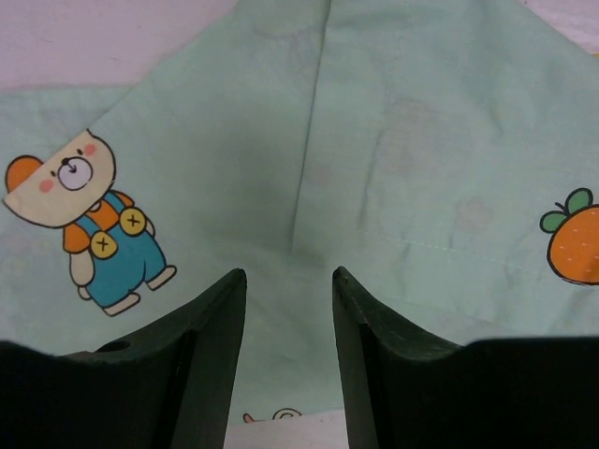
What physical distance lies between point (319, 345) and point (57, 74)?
18.8cm

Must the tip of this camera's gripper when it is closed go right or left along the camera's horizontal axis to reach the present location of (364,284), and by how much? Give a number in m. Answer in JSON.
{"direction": "right", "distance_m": 0.036}

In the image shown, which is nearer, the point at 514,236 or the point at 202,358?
the point at 202,358

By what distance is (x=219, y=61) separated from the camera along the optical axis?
16.4cm

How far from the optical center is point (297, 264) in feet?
0.600

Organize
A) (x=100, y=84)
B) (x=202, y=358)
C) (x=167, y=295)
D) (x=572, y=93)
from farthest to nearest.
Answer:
(x=167, y=295), (x=100, y=84), (x=572, y=93), (x=202, y=358)

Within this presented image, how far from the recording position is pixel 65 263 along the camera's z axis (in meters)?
0.207

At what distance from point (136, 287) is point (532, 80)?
0.697 ft

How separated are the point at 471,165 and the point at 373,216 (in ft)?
0.154

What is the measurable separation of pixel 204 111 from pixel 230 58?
2.6 centimetres

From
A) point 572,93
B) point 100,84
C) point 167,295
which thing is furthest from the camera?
point 167,295

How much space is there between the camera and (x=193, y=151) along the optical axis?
0.177m

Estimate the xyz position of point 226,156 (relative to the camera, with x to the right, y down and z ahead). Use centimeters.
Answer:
(-3.6, -3.3, 17.5)

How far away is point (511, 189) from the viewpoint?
0.158m

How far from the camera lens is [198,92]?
16.9 cm

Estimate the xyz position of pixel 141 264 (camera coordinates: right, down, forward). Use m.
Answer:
(-0.086, 0.020, 0.198)

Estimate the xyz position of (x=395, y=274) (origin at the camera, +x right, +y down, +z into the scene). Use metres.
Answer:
(0.045, 0.023, 0.177)

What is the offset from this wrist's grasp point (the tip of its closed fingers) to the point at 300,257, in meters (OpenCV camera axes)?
(0.005, -0.004, 0.033)

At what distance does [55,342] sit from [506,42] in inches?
11.18

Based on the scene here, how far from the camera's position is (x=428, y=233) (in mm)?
169

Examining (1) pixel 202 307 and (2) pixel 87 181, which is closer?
(1) pixel 202 307

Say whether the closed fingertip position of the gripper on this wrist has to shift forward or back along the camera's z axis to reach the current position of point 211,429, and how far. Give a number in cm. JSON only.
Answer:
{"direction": "back", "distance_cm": 5.8}

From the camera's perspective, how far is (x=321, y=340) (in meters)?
0.192

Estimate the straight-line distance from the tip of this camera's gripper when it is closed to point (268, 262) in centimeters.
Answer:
3.8

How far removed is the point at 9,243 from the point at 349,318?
0.214 m

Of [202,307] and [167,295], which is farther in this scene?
[167,295]

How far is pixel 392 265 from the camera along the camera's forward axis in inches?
6.91
